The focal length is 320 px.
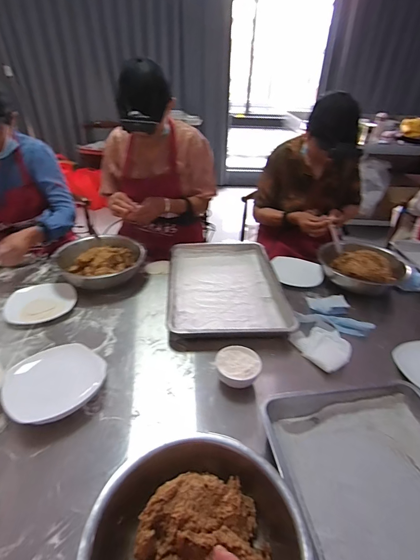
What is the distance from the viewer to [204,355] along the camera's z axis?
0.771 metres

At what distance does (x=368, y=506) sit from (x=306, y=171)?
102.6cm

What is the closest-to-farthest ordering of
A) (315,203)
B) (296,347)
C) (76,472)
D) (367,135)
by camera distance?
(76,472), (296,347), (315,203), (367,135)

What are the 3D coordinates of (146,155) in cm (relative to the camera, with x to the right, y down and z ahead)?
(-22.1, -43.1, 112.0)

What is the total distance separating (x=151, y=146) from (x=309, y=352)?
0.835m

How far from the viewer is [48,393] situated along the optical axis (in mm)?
593

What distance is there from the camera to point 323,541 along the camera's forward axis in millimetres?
458

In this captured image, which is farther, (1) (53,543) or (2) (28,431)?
(2) (28,431)

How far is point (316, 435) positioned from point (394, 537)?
0.168 meters

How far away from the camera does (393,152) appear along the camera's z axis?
1.921 meters

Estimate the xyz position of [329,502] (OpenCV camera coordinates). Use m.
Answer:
(0.186, 0.347, 0.503)

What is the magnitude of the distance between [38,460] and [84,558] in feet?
0.746

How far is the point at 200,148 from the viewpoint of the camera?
111.8 cm

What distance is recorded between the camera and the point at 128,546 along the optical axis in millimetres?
440

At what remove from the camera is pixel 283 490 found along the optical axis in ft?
1.497

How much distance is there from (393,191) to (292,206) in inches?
52.99

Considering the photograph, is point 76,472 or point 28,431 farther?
point 28,431

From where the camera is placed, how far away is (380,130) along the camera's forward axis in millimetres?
2029

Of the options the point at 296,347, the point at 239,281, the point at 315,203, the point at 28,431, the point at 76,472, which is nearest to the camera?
the point at 76,472

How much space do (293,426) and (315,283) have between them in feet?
1.631

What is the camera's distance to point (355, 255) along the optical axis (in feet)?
3.292

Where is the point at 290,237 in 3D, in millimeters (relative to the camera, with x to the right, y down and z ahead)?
(305, -160, 1213)

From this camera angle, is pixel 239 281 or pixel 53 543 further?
pixel 239 281
